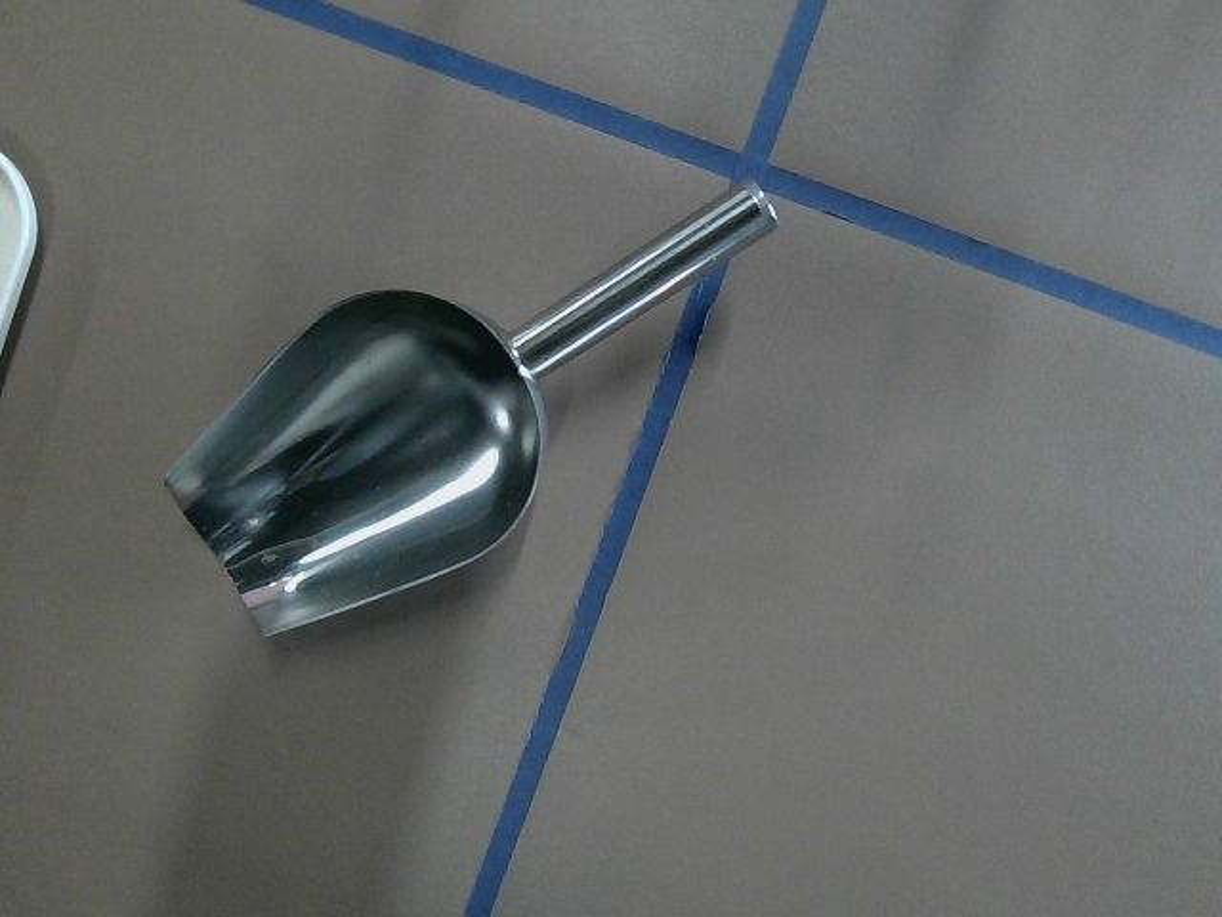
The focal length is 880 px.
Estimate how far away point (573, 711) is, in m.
0.342
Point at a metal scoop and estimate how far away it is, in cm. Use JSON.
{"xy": [363, 449], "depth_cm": 30.8}
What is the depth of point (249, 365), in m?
0.334
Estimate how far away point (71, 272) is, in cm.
33.1
